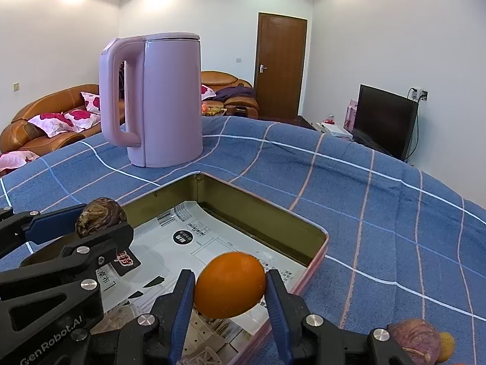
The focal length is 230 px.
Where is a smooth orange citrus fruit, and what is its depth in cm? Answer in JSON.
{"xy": [230, 285], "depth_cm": 10.5}
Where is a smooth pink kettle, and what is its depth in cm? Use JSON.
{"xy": [163, 122], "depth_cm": 31.3}
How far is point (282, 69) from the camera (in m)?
3.42
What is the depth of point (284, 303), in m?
0.08
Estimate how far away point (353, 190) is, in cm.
28.6
